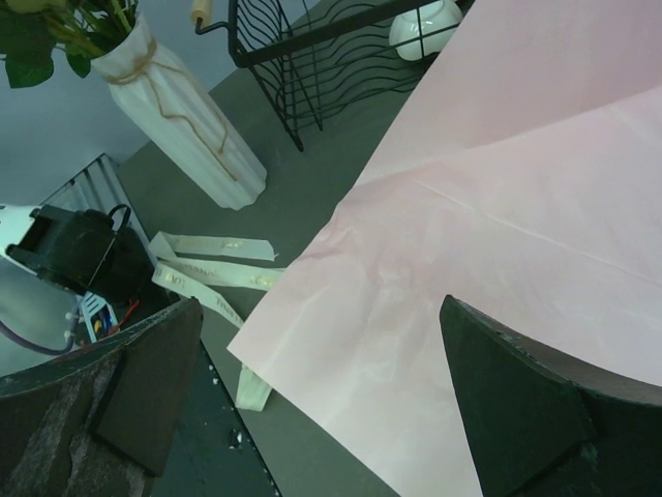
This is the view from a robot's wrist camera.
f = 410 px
Query: From the image, estimate how long the vase @ x=152, y=85 really is. I need it in mm. A rough figure will do. Just the number.
Result: 232
Query: Calculate the distance from the pink paper @ x=507, y=196 to the vase @ x=152, y=85. I need it in mm. A rough figure will do. Just the number.
Result: 369
Query: The vase @ x=152, y=85 — how wide is it in reality? I need it in mm. A rough figure will do. Just the number.
Result: 75
Query: Estimate the distance between the camera and the pink paper @ x=507, y=196. I need it in mm. A rough figure will do. Just the number.
Result: 421
Query: For this image, determine the depth of the vase @ x=152, y=85. I need it in mm. A rough figure will do. Just the number.
Result: 380
